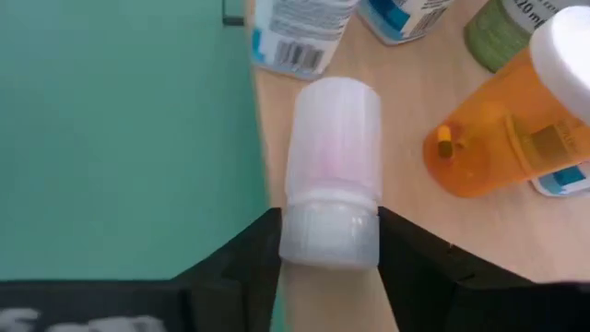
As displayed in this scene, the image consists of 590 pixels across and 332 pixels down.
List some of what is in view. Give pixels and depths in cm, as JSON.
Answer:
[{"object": "orange bottle", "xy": [493, 138], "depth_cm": 10.5}, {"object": "translucent white bottle", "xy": [334, 138], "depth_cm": 9.9}]

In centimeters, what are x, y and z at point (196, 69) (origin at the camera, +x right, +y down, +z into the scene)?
(-10.1, -9.8, 30.1)

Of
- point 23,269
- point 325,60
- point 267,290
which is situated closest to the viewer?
point 267,290

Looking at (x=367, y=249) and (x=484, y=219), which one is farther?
(x=484, y=219)

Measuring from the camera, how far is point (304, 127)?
106 millimetres

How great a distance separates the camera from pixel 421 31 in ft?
0.526

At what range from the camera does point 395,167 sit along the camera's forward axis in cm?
13.5

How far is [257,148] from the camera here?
0.284 metres

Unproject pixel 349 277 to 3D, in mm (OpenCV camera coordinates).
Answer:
(20, 41, 112)

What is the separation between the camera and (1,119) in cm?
24.3

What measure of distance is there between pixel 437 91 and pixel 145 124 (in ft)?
0.782

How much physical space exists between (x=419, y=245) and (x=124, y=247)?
0.751ft

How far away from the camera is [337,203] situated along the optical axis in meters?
0.092

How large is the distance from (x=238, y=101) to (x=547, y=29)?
25.1cm

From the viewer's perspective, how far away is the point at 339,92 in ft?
0.346

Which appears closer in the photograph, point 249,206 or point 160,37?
point 249,206

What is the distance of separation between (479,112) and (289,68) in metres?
0.078

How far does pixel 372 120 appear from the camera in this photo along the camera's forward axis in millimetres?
107
